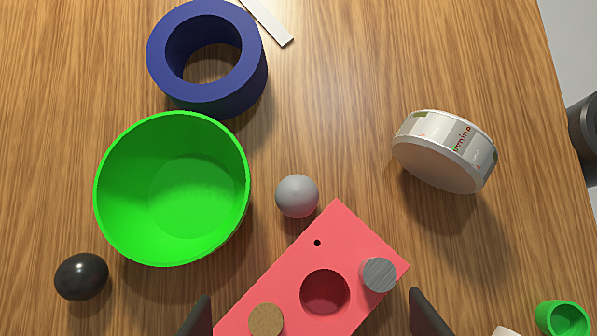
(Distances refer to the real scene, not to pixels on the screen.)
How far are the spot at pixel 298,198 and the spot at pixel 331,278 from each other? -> 7 cm
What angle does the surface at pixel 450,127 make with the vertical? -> 76 deg
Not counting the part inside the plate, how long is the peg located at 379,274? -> 3 cm
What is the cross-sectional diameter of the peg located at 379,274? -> 2 cm
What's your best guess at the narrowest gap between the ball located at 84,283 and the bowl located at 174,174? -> 3 cm
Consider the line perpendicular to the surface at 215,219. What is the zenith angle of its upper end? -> 0 deg
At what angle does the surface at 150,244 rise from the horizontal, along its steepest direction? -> 61 deg
